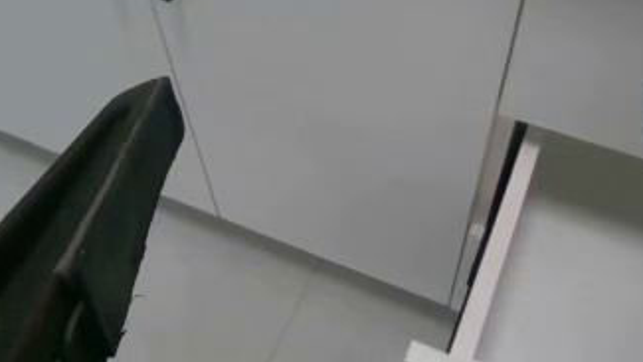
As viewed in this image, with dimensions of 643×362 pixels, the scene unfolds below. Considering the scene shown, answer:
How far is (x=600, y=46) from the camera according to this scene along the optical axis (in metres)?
0.480

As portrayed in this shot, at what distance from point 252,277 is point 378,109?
0.486 m

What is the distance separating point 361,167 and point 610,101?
299 millimetres

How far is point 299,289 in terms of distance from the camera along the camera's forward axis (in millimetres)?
1033

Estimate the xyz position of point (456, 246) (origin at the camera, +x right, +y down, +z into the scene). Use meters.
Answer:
(0.159, 0.078, 0.787)

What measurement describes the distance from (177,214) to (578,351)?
2.291ft

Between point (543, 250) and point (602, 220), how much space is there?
83mm

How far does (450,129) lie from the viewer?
2.062 feet

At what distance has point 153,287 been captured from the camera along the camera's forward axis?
105.0cm

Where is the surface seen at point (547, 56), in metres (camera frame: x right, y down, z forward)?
(0.181, -0.102, 0.510)

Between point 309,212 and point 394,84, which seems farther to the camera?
point 309,212

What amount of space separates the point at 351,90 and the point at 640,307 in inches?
14.57

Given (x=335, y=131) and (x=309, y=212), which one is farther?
(x=309, y=212)

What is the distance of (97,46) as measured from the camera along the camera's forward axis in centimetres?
77.4

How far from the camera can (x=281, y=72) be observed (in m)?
0.667

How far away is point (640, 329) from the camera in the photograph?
0.641 metres

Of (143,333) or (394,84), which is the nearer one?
(394,84)

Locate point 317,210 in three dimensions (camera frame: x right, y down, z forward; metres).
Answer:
(-0.009, 0.037, 0.858)

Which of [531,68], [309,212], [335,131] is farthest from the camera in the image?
[309,212]

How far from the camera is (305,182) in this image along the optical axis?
0.817m

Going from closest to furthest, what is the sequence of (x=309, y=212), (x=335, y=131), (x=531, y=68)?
(x=531, y=68) → (x=335, y=131) → (x=309, y=212)

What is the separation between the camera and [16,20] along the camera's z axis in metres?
0.809

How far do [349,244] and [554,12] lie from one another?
0.491 metres
